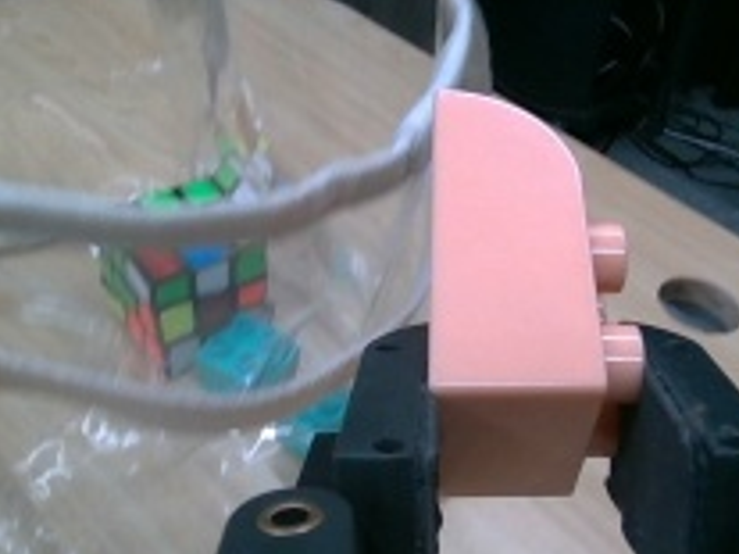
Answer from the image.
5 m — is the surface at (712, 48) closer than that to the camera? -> yep
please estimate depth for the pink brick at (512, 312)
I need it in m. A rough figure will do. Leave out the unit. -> 0.09
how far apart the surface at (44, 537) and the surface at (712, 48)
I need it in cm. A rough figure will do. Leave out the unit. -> 222
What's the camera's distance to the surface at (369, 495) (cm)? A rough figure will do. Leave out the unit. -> 7
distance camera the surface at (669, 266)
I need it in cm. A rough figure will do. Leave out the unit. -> 45
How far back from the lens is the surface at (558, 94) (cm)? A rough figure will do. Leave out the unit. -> 180
